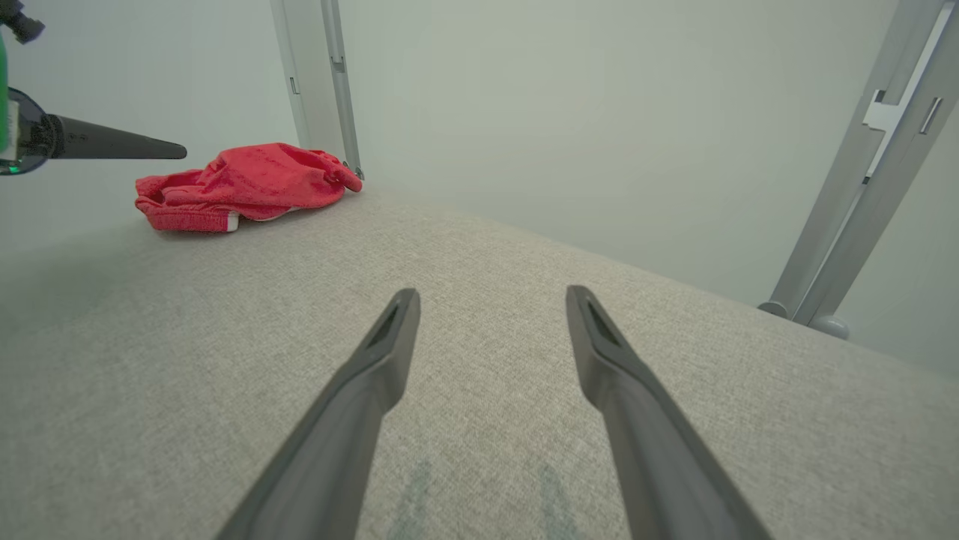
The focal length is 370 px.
Determine whether the red garment is narrower than 6 inches.
=> Yes.
